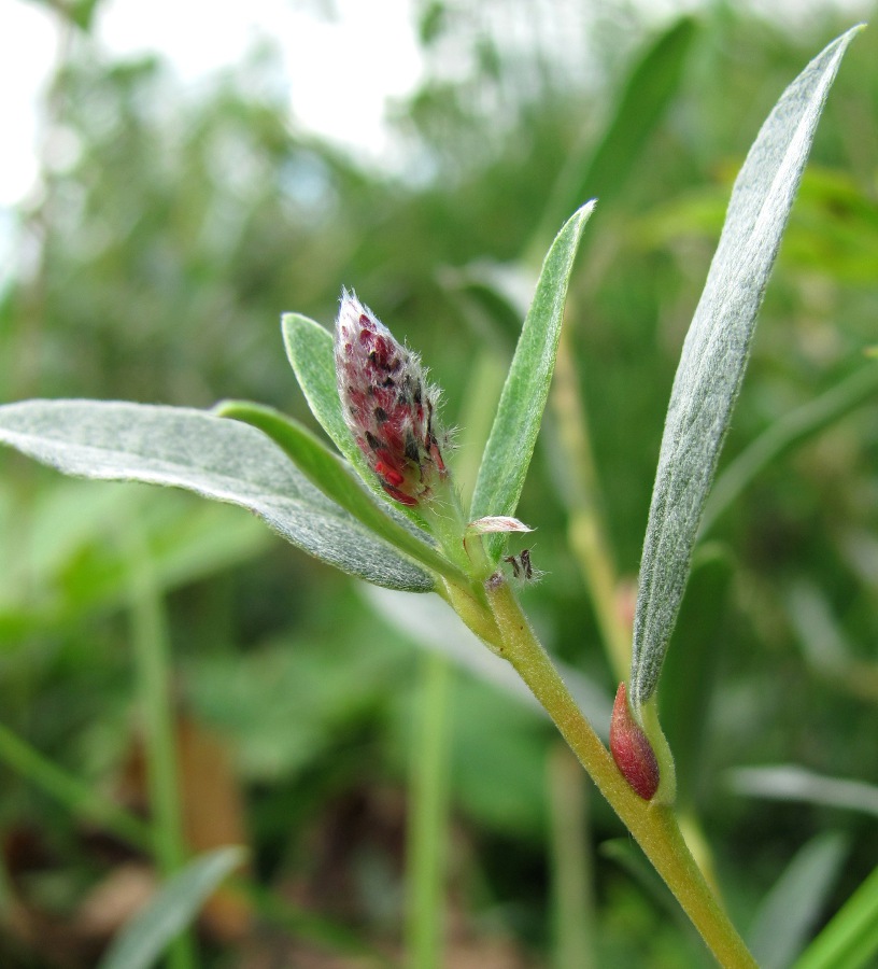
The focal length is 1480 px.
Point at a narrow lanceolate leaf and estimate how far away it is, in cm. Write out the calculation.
Location: (722, 356)
Endpoints: (636, 706), (846, 33)
Apparent size = √((846 − 636)² + (706 − 33)²) = 705 px
Real size ≈ 3.0 cm
Depth = focal length × real size ÷ apparent size = 1480 × 3.0 ÷ 705 = 6.3 cm
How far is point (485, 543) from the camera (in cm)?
6.7
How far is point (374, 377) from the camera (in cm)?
6.4
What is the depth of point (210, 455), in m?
0.071
